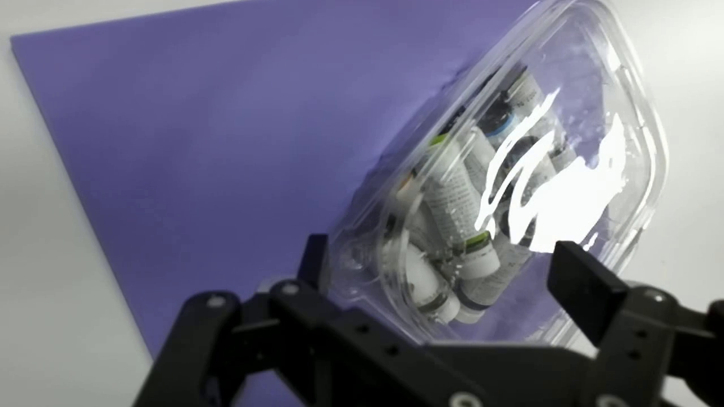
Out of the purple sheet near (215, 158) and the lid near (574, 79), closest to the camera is the purple sheet.
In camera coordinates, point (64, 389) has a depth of 18.5cm.
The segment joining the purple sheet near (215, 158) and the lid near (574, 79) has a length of 23.7cm.
